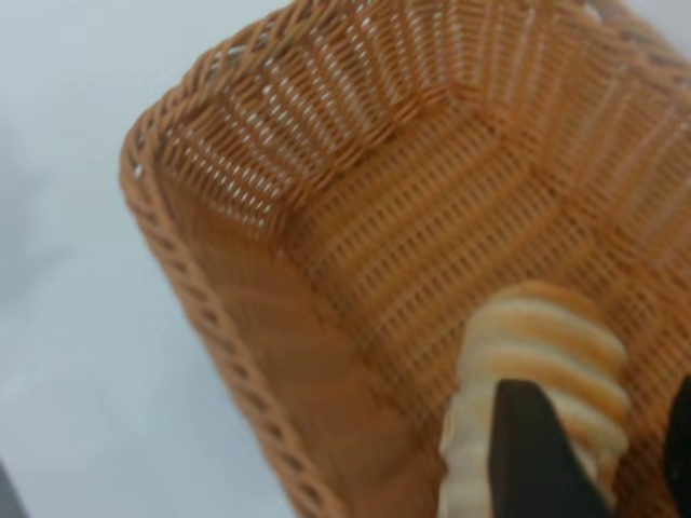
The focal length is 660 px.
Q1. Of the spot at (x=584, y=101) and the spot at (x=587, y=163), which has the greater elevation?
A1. spot at (x=584, y=101)

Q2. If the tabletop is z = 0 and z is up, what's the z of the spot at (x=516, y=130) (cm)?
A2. 2.0

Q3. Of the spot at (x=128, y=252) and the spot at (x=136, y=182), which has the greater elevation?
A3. spot at (x=136, y=182)

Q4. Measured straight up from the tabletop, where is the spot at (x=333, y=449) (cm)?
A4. 6.6

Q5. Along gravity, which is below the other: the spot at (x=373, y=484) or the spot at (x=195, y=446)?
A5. spot at (x=195, y=446)

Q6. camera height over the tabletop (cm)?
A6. 32.0

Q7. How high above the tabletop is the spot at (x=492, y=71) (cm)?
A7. 4.0

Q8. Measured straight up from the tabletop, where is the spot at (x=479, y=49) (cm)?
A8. 4.7

